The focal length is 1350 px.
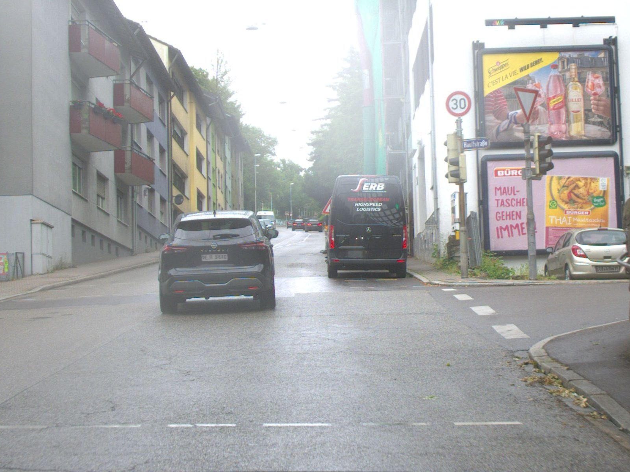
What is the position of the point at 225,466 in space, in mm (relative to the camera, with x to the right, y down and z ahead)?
(-552, 1412, 8322)

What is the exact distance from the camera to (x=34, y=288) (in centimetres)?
3285

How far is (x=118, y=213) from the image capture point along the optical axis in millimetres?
53576

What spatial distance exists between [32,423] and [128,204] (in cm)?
4587

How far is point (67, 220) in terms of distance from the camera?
4299 cm

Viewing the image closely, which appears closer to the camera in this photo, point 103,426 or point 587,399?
point 103,426

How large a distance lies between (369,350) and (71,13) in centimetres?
3181

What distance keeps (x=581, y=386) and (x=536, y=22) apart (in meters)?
26.8

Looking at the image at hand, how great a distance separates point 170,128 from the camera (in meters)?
71.8

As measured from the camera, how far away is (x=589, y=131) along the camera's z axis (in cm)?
3823

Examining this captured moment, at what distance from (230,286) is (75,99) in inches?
1028

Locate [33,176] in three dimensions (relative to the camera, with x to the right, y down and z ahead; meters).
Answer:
(-8.31, -1.75, 39.75)

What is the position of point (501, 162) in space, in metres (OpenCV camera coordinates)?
(5.24, -2.06, 38.09)

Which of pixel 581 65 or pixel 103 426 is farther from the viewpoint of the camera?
pixel 581 65

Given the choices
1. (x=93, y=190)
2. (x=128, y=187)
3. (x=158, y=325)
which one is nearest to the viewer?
(x=158, y=325)

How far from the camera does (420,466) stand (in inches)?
330

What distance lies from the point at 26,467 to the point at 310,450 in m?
1.86

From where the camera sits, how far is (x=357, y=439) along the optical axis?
932 centimetres

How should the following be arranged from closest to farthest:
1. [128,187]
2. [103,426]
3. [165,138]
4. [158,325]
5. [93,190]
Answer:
[103,426] → [158,325] → [93,190] → [128,187] → [165,138]

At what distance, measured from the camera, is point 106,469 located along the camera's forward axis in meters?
8.29

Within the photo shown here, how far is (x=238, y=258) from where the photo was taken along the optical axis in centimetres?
2026

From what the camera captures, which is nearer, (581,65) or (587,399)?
(587,399)

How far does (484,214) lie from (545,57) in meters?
6.29
